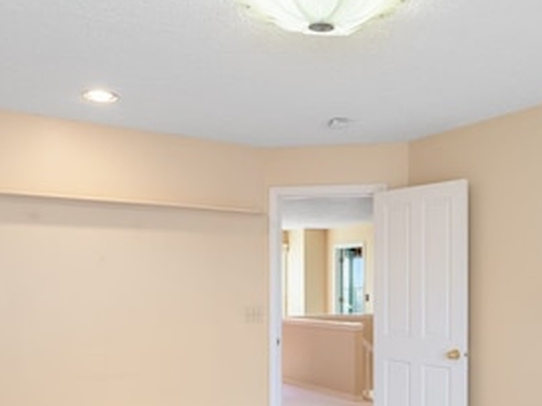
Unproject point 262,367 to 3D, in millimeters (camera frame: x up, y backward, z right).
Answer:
(-1255, -4341, -67)

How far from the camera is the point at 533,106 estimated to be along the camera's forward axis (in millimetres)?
3496

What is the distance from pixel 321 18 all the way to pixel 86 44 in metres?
1.14

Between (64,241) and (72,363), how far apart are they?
0.77m

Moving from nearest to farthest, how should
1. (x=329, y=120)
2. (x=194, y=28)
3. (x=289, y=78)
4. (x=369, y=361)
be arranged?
(x=194, y=28) → (x=289, y=78) → (x=329, y=120) → (x=369, y=361)

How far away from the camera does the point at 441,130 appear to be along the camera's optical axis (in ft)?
13.3

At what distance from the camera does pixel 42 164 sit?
12.2ft

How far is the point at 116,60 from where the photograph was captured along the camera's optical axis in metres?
2.85

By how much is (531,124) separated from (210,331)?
250cm

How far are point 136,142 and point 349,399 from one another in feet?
13.5

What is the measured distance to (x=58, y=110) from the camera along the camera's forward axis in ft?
11.9

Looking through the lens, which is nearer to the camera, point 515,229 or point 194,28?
point 194,28

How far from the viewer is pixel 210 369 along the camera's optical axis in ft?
13.6

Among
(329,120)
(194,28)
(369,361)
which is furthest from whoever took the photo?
(369,361)

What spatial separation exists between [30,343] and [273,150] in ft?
7.15

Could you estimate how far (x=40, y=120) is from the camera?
12.3 ft

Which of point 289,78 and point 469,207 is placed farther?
point 469,207

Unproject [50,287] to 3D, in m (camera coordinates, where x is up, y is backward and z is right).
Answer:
(-0.54, -3.63, -1.36)

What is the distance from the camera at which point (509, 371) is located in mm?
3477

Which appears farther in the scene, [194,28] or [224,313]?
[224,313]

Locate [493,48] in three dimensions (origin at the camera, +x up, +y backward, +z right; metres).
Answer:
(0.67, -2.68, 0.98)

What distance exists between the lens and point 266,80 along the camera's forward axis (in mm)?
3093

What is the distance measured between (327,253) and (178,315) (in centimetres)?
788
